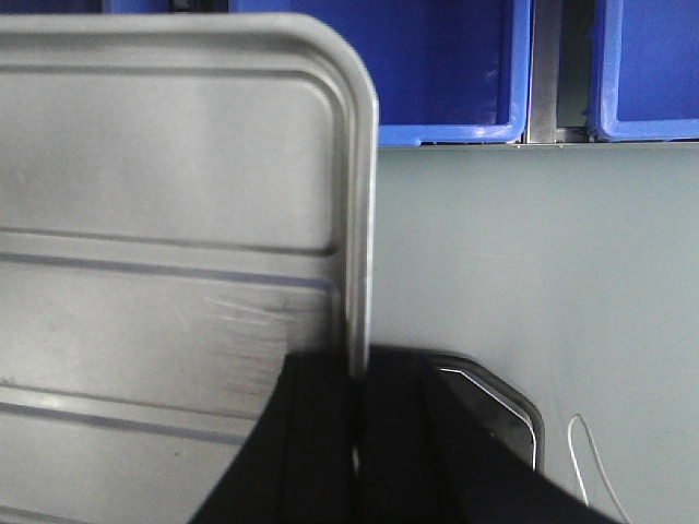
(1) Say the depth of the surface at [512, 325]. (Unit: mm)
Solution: about 961 millimetres
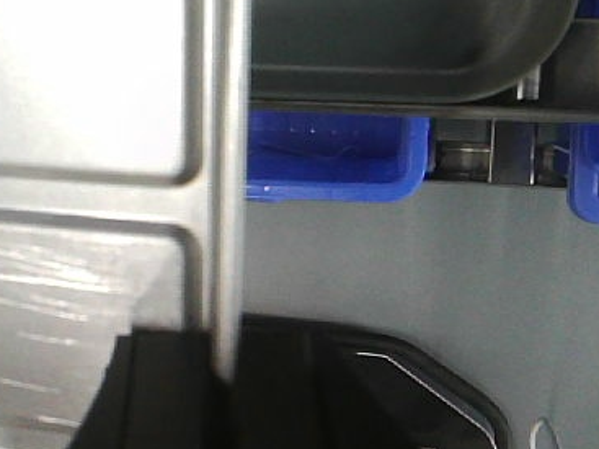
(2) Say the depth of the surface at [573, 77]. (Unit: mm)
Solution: about 249 millimetres
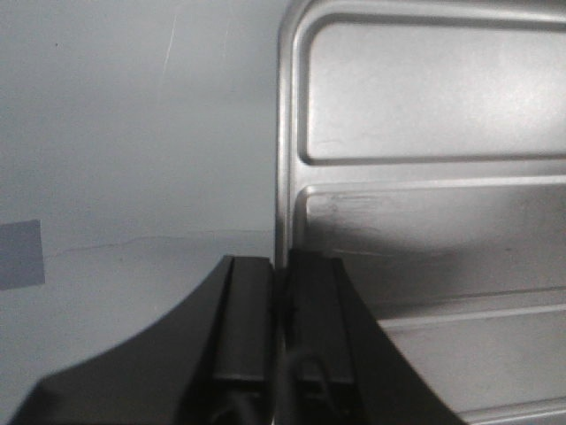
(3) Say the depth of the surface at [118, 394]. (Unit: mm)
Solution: about 60 millimetres
